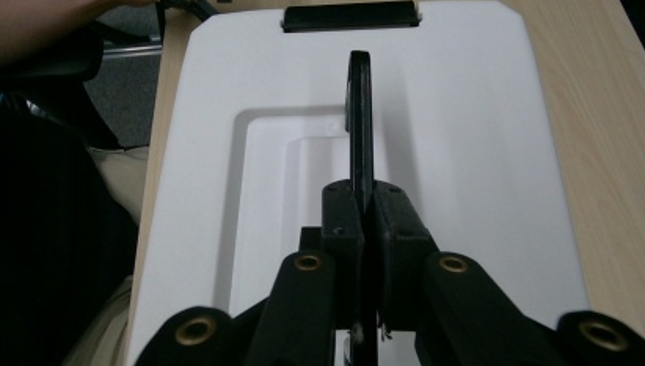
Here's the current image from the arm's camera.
Looking at this photo, what's the depth of pixel [309, 96], in mm?
156
Depth to pixel [391, 324], please. Measure in mm.
73
how far apart pixel [303, 44] and pixel [309, 96]
Measure in mm.
30
Check which of pixel [303, 44] and pixel [200, 252] is farther from the camera.
pixel [303, 44]
From the camera, how far is pixel [542, 285], in mm?
99
